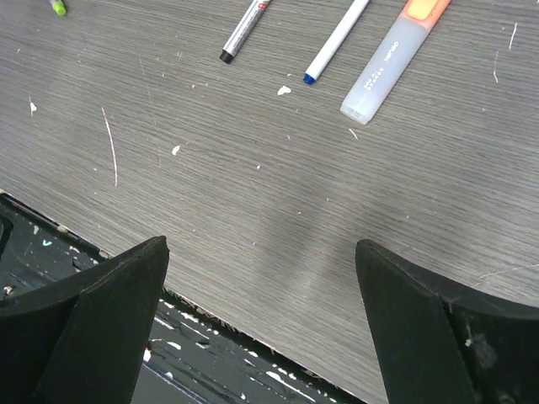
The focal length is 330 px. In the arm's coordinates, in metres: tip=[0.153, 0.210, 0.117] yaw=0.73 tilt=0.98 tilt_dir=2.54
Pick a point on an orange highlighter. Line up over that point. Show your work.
Orange highlighter: pixel (418, 17)
Going straight down, the gripper lands at: (310, 238)
Offset right in the image ≈ 0.079 m
Offset up in the image ≈ 0.145 m
Image right, in the arm's axes = (cos(yaw), sin(yaw)) = (cos(0.73), sin(0.73)) = (0.745, 0.667)
Image up, in the arm's axes = (-sin(yaw), cos(yaw)) = (-0.667, 0.745)
Move = offset right × image right + offset up × image up = 0.079 × (0.745, 0.667) + 0.145 × (-0.667, 0.745) = (-0.038, 0.161) m
Target = tip + move = (0.153, 0.210) + (-0.038, 0.161) = (0.115, 0.371) m
Distance to move = √((-0.038)² + 0.161²) = 0.165 m
Lined up before moving (within 0.02 m)? 0.165 ≥ 0.02, so no
